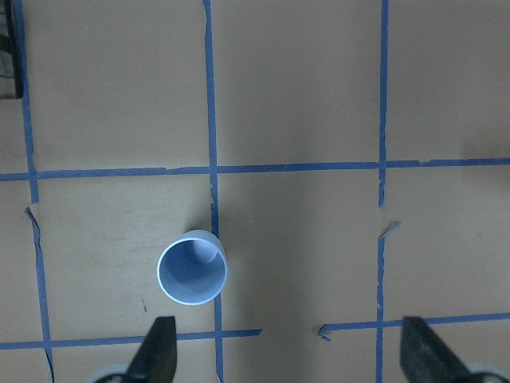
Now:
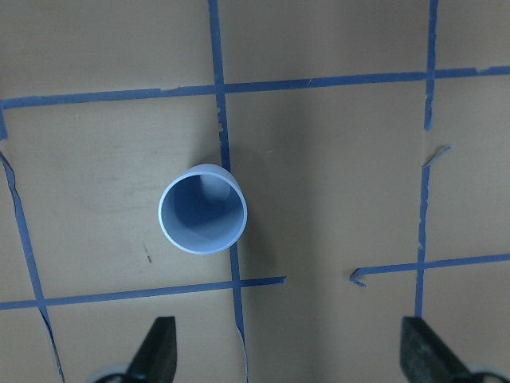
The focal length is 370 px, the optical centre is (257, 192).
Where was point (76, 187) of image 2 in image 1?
[90, 244]
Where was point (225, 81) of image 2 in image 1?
[218, 164]
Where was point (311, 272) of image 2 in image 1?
[284, 326]
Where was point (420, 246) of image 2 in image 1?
[379, 307]
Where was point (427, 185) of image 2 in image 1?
[383, 254]
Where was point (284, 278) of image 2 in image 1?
[260, 330]
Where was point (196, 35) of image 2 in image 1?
[197, 129]
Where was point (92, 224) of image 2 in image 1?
[99, 276]
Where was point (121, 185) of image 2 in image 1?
[127, 244]
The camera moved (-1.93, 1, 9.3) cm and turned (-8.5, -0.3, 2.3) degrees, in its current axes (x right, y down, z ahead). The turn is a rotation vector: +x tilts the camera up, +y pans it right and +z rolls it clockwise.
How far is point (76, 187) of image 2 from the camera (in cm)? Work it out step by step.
In image 1: (90, 244)
Lens distortion: small
Corrected for the turn = (90, 244) rotated by (8.5, 0.3, -2.3) degrees = (95, 195)
Disparity in x = 95 − 76 = 19 px
Pixels from centre = 95 − 257 = -162 px
Depth = (focal length × move right − pixels from centre × move ahead) ÷ disparity = (370 × (-1.93) − (-162) × 9.3) ÷ 19 = (-714.1 − (-1506.6)) ÷ 19 = 792.5 ÷ 19 = 41.7 cm
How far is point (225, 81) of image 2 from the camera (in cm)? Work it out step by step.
In image 1: (218, 164)
Lens distortion: small
Corrected for the turn = (218, 164) rotated by (8.5, 0.3, -2.3) degrees = (217, 109)
Disparity in y = 109 − 81 = 28 px
Pixels from centre = 109 − 192 = -83 px
Depth = (focal length × move down − pixels from centre × move ahead) ÷ disparity = (370 × 1 − (-83) × 9.3) ÷ 28 = (370 − (-771.9)) ÷ 28 = 1141.9 ÷ 28 = 40.8 cm
